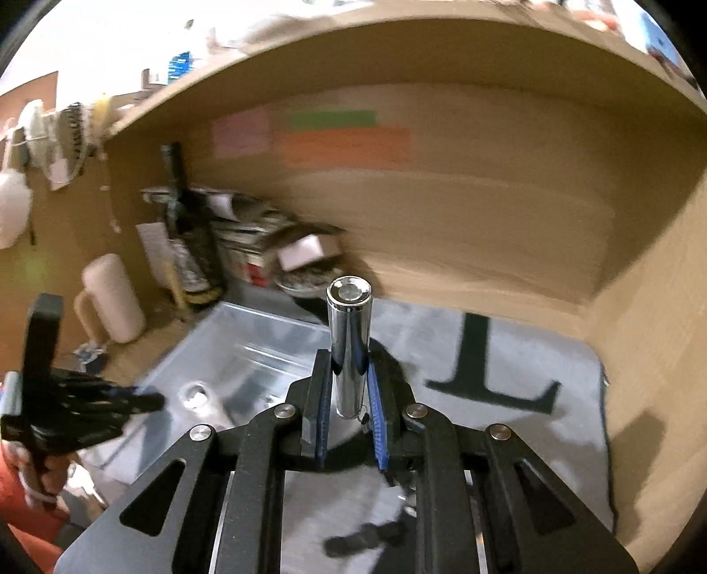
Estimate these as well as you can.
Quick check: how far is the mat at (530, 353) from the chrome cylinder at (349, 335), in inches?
About 12.3 in, straight-line.

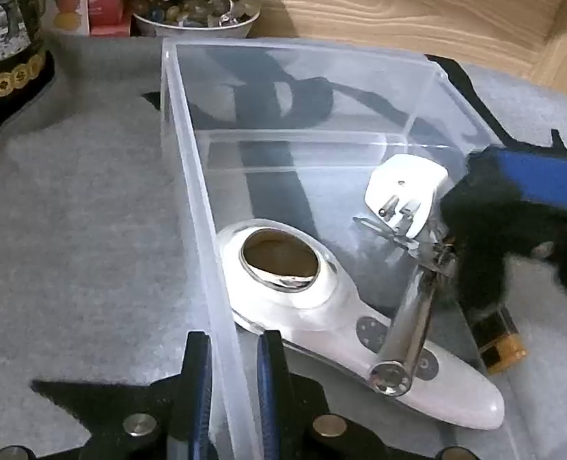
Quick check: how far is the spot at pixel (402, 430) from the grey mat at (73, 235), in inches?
About 7.0 in, straight-line.

